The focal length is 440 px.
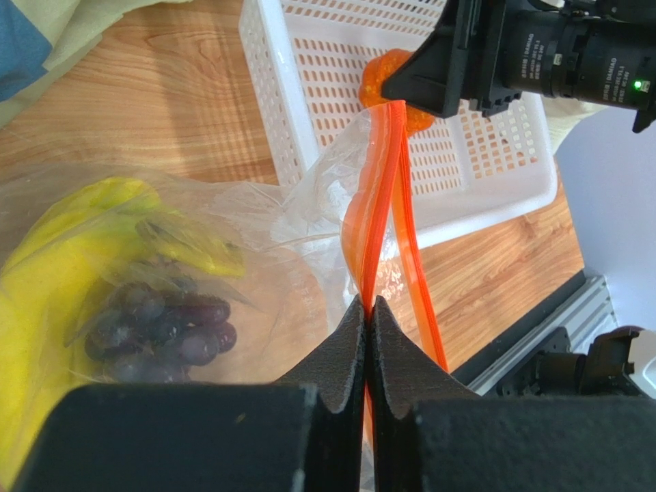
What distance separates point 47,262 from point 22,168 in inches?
3.26

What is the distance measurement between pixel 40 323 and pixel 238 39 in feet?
0.907

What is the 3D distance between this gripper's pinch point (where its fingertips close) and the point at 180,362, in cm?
17.3

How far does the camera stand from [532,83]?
0.305 metres

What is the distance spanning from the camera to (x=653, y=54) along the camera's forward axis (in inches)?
9.74

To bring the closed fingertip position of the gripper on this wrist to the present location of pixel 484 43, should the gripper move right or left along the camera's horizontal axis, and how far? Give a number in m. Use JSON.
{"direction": "right", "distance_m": 0.097}

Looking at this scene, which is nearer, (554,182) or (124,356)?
(124,356)

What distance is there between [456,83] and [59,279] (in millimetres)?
287

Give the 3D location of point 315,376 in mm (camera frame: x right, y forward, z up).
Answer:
(-2, 83, -24)

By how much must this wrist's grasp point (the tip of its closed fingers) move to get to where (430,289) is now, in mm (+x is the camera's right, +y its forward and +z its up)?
(102, 343, -29)

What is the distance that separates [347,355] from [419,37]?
52.2cm

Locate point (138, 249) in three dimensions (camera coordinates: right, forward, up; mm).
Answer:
(-112, 275, -2)

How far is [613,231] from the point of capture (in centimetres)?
72.5

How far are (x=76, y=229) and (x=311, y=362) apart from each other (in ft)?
0.707

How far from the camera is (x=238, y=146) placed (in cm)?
37.9

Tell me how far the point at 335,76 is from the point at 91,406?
45.2cm

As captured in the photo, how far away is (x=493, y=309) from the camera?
56.1 centimetres

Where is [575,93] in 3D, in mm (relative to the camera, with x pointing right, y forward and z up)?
(171, 290, 105)

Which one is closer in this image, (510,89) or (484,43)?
(484,43)

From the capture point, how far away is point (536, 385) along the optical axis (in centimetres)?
57.2

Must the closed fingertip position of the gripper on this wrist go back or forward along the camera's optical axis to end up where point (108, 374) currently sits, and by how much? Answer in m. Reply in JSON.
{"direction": "forward", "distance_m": 0.114}

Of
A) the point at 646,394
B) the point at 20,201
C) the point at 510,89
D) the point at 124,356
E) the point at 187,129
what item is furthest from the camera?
the point at 646,394

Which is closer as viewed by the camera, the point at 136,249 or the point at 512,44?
the point at 136,249

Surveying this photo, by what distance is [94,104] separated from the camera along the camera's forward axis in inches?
12.54

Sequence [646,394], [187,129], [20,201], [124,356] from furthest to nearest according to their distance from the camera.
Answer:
1. [646,394]
2. [187,129]
3. [20,201]
4. [124,356]

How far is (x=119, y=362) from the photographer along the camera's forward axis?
0.864ft

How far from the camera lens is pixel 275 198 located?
371 millimetres
